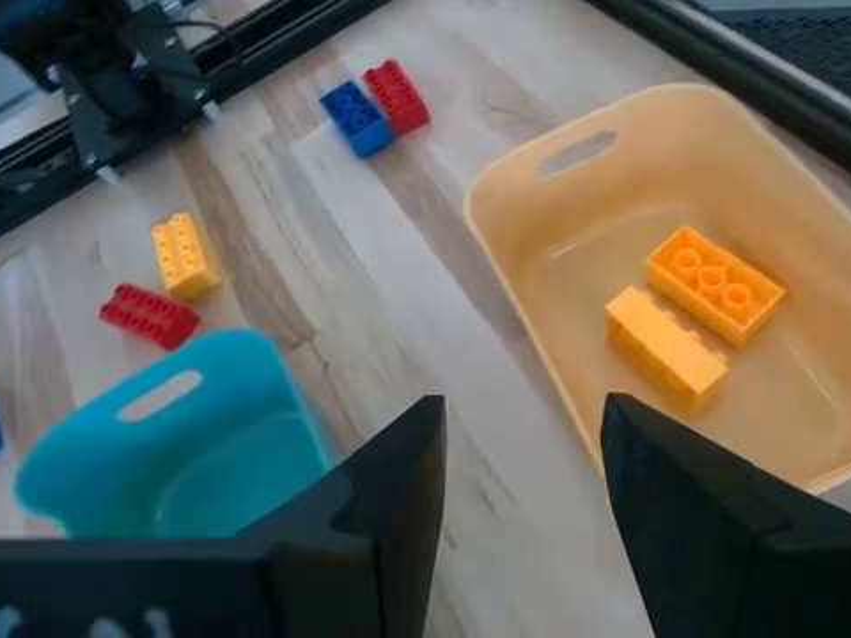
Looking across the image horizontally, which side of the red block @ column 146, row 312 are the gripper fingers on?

Right

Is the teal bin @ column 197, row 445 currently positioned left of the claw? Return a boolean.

True

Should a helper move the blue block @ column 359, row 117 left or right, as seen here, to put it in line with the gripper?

Right

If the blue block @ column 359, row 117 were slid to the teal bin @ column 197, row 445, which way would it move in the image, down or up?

Down

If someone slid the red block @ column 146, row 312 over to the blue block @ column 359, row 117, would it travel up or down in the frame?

Up

